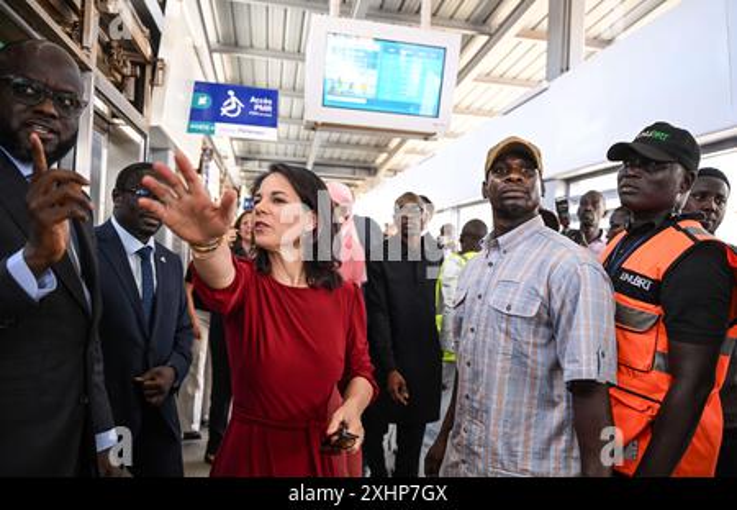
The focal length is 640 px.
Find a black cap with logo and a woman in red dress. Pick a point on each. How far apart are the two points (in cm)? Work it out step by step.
Black cap with logo: at (660, 146), depth ≈ 176.9 cm
Woman in red dress: at (279, 323), depth ≈ 162.1 cm
Difference in the image plane ≈ 114.2 cm
Depth difference = 176.9 − 162.1 = 14.8 cm
Distance = √(difference in the image plane² + depth difference²) = √(114.2² + 14.8²) = 115.2 cm
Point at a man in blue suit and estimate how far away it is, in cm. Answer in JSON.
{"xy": [144, 327], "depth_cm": 205.2}
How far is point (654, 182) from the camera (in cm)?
177.2
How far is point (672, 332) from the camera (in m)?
1.566
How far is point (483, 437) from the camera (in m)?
1.707
